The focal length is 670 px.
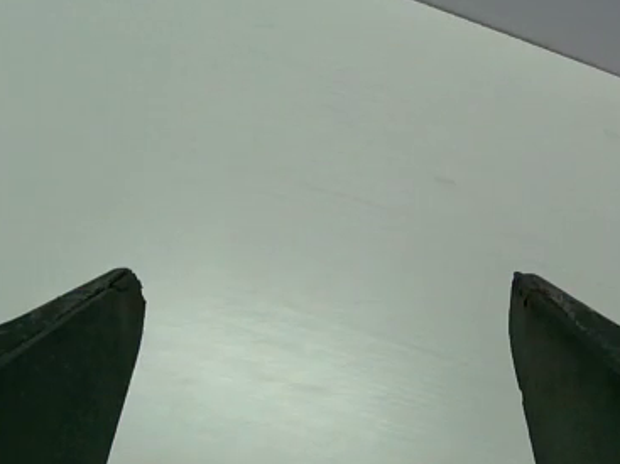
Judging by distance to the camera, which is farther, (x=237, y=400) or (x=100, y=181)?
(x=100, y=181)

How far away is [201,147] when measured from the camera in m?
0.50

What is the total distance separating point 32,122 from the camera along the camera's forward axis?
0.48 m

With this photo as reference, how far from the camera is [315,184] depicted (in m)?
0.51

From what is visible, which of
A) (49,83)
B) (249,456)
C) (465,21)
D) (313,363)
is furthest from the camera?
(465,21)

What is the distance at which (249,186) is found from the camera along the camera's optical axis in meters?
0.50

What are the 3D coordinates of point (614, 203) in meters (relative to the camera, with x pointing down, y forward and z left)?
(-0.025, 0.552, -0.261)

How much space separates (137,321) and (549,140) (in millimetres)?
490

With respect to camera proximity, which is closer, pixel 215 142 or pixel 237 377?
pixel 237 377

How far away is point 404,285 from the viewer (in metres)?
0.49

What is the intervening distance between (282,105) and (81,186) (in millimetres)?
163

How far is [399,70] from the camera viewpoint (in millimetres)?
558

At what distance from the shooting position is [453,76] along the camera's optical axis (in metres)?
0.57

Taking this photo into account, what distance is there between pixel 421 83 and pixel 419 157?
0.234 ft

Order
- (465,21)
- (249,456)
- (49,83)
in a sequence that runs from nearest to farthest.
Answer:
(249,456) < (49,83) < (465,21)

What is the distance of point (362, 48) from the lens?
558 mm

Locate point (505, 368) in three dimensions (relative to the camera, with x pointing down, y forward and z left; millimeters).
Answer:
(101, 483, -144)

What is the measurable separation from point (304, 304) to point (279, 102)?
0.17 m

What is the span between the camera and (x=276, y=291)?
18.59 inches

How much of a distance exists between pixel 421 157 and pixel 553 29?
0.601ft

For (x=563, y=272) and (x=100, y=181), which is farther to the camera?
(x=563, y=272)

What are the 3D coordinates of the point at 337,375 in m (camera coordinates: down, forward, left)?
(0.098, 0.459, -0.019)

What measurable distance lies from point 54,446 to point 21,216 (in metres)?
0.38
